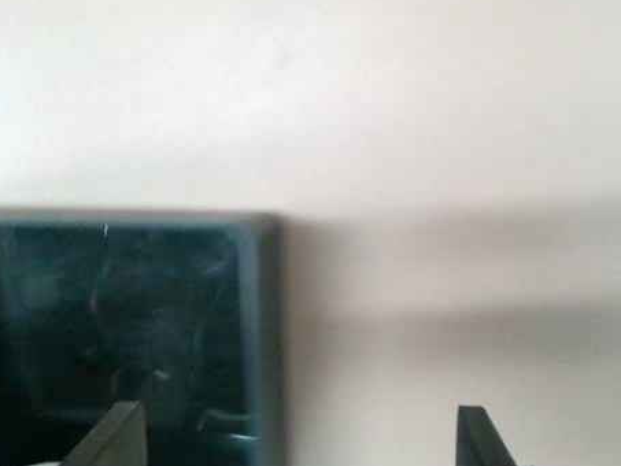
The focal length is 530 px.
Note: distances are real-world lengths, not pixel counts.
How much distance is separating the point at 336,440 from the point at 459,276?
0.483ft

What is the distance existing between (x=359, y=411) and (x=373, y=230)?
128 millimetres

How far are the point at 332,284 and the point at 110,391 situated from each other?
181mm

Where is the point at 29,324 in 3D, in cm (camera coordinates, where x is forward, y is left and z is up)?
(39.5, 20.3, -6.6)

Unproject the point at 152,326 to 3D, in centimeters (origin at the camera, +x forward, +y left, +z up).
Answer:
(37.6, 10.9, -6.5)

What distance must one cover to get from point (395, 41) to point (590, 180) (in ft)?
0.480

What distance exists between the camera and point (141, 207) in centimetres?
37.3

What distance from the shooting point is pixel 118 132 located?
1.202ft

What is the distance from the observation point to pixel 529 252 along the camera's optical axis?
12.89 inches

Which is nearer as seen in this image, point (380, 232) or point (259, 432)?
point (259, 432)

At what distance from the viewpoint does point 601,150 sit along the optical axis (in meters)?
0.308

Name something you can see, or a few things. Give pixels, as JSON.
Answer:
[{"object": "wall", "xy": [265, 347]}]

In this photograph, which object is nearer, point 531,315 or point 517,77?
point 517,77

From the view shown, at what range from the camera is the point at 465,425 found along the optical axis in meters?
0.134

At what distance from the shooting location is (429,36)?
0.316 m

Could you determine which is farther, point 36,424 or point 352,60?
point 36,424

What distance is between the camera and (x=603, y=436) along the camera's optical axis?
0.339 meters

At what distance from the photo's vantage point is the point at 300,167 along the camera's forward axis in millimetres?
346
